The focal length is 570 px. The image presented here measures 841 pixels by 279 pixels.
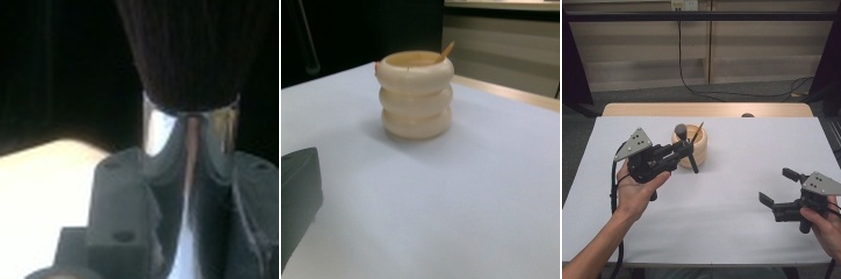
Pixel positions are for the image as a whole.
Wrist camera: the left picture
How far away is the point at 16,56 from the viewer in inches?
58.87

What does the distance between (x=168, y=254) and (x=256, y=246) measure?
19mm

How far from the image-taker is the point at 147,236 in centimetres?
7.6

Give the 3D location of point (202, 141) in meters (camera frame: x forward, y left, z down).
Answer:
(0.084, -0.009, 0.000)

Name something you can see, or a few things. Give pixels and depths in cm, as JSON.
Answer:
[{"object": "makeup brush", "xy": [194, 84], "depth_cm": 8.0}]

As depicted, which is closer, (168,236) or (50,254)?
(168,236)

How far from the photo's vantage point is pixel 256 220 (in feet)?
0.261

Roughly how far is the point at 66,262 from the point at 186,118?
0.088 feet

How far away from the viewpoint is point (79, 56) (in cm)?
147.9

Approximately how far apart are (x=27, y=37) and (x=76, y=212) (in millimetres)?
1062

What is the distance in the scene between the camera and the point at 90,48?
4.757 feet

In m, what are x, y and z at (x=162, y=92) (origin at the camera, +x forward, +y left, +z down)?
(0.082, -0.003, -0.007)

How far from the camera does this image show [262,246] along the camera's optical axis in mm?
74

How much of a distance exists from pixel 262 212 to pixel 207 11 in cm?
2.9

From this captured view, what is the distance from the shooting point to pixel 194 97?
8.1 centimetres

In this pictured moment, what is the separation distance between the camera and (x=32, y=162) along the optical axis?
64.9 cm
